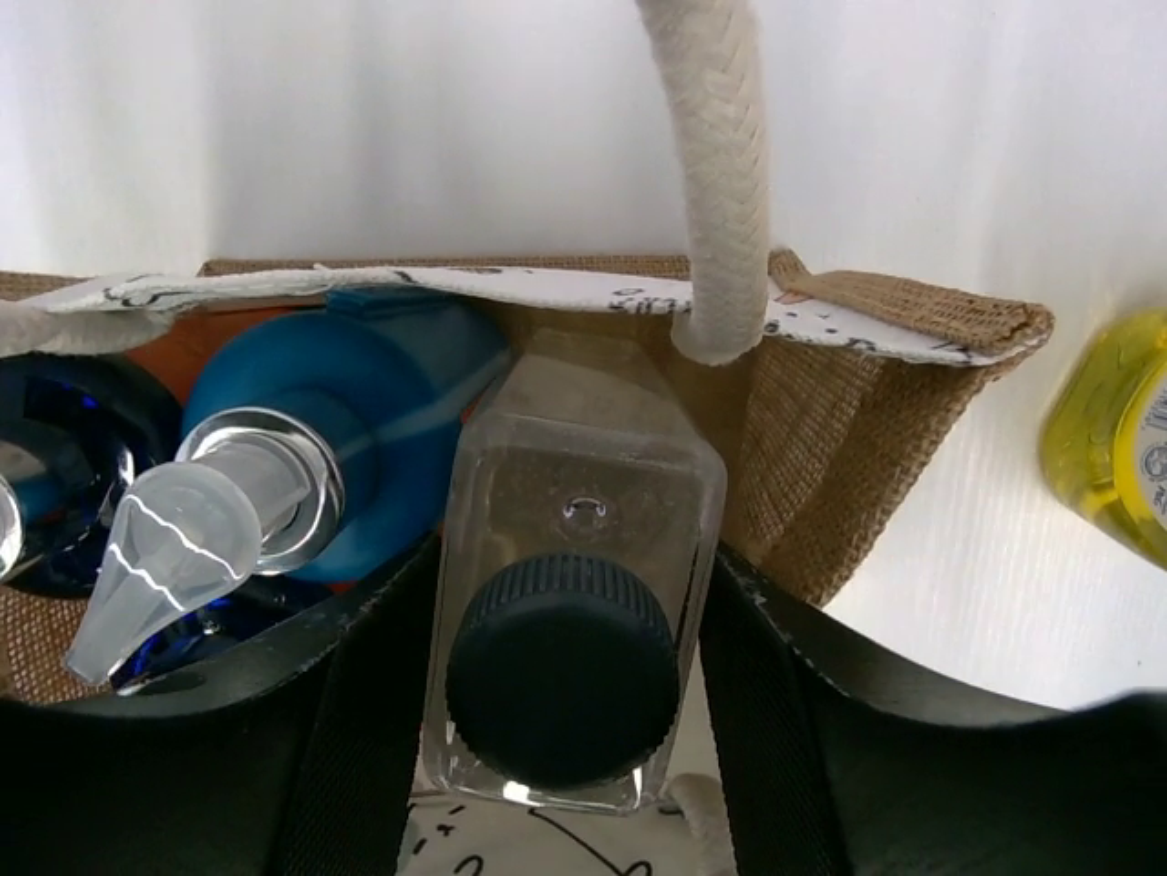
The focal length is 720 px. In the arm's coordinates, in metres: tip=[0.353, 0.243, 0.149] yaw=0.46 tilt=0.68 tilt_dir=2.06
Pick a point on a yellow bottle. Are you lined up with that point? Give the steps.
Yellow bottle: pixel (1104, 437)
Spot straight below the gripper: (565, 541)
Gap right in the image ≈ 0.186 m
Gap up in the image ≈ 0.006 m
Image right, in the arm's axes = (cos(yaw), sin(yaw)) = (cos(0.46), sin(0.46)) = (0.896, 0.444)
Image up, in the arm's axes = (-sin(yaw), cos(yaw)) = (-0.444, 0.896)
Move = gap right × image right + gap up × image up = 0.186 × (0.896, 0.444) + 0.006 × (-0.444, 0.896) = (0.164, 0.088) m
Target = tip + move = (0.353, 0.243) + (0.164, 0.088) = (0.517, 0.331) m
Distance to move = √(0.164² + 0.088²) = 0.186 m
Lined up (within 0.02 m)? 0.186 ≥ 0.02, so no
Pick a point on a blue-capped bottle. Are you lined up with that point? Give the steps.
Blue-capped bottle: pixel (310, 469)
Spot straight below the gripper: (565, 541)
Gap right in the image ≈ -0.041 m
Gap up in the image ≈ 0.021 m
Image right, in the arm's axes = (cos(yaw), sin(yaw)) = (cos(0.46), sin(0.46)) = (0.896, 0.444)
Image up, in the arm's axes = (-sin(yaw), cos(yaw)) = (-0.444, 0.896)
Move = gap right × image right + gap up × image up = -0.041 × (0.896, 0.444) + 0.021 × (-0.444, 0.896) = (-0.046, 0.001) m
Target = tip + move = (0.353, 0.243) + (-0.046, 0.001) = (0.307, 0.244) m
Distance to move = √((-0.046)² + 0.001²) = 0.046 m
Lined up (within 0.02 m)? 0.046 ≥ 0.02, so no
